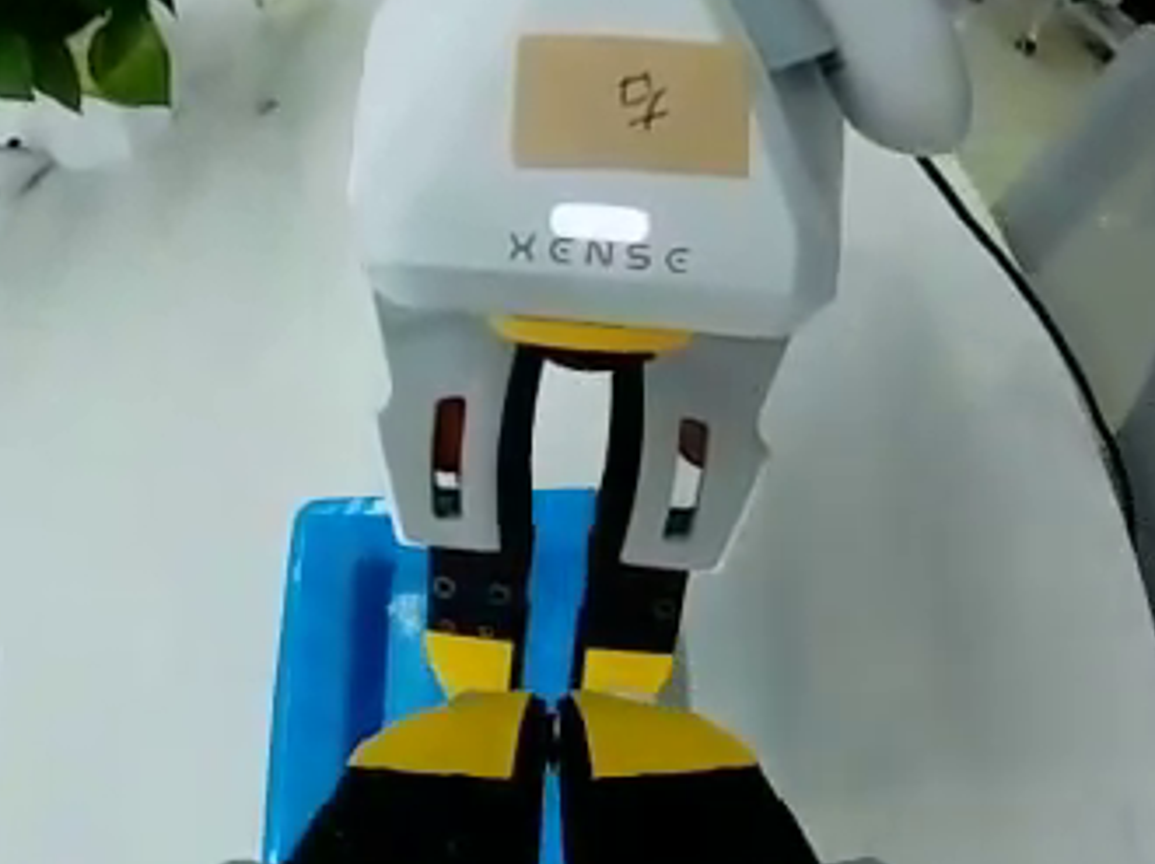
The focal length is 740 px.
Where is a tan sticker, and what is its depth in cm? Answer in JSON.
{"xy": [607, 103], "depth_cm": 8.0}
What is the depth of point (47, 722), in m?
0.265
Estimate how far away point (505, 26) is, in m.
0.081
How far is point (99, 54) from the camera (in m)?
0.390
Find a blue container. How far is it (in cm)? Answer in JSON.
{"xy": [348, 669], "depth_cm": 27.2}
